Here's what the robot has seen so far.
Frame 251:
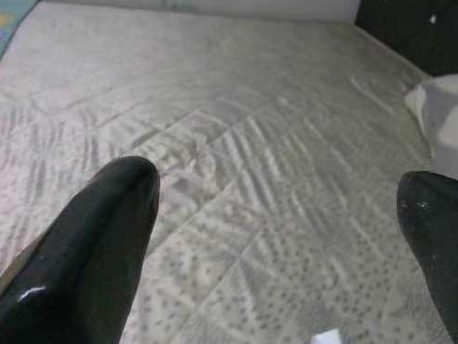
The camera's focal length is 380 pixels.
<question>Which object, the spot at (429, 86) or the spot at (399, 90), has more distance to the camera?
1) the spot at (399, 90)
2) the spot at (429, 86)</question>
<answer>1</answer>
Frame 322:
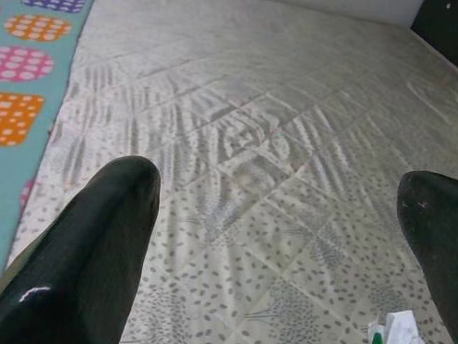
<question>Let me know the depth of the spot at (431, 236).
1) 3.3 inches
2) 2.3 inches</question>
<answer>1</answer>
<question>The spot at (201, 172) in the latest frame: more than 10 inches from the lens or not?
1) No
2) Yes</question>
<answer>2</answer>
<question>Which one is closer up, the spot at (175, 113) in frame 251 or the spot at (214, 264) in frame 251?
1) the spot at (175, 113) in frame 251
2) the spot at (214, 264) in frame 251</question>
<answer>2</answer>
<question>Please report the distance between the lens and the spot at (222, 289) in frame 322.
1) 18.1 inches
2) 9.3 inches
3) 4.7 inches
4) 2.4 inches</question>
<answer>1</answer>
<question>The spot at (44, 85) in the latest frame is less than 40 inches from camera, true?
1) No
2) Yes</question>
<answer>2</answer>
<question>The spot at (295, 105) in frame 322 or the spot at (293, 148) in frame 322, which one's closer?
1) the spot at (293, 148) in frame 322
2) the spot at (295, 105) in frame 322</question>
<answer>1</answer>
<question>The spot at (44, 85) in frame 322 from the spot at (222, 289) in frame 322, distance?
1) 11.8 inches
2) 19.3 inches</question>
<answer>2</answer>
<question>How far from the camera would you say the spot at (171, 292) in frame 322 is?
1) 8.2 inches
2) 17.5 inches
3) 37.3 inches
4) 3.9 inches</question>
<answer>2</answer>
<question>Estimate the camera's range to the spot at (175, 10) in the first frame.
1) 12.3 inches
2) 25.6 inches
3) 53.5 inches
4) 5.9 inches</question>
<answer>3</answer>
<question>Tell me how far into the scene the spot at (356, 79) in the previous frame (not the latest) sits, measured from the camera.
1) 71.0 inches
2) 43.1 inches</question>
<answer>2</answer>
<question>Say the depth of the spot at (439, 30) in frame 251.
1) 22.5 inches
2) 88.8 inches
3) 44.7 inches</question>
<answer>3</answer>
